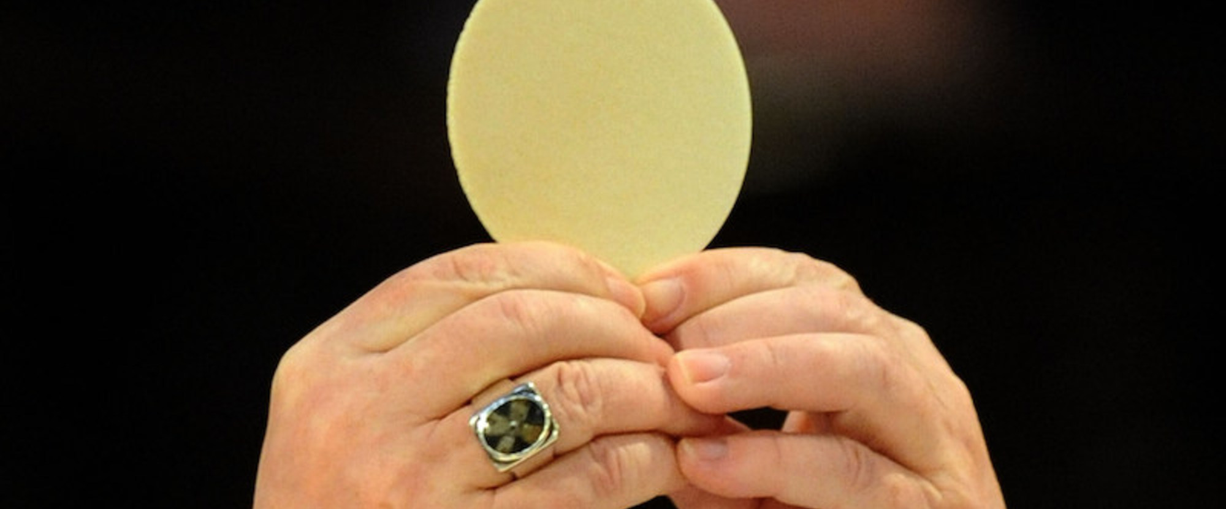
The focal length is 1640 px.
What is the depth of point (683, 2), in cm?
39.8
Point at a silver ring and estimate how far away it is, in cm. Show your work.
Pixel: (515, 427)
Edge pixels: (484, 449), (545, 402)
Span in the image = √((545 − 484)² + (449 − 402)²) = 77 px
True span ≈ 1.7 cm
Distance from the camera = focal length × true span ÷ span in the image = 1640 × 1.7 ÷ 77 = 36.2 cm
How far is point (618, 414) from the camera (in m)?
0.37
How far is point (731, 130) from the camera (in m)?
0.41
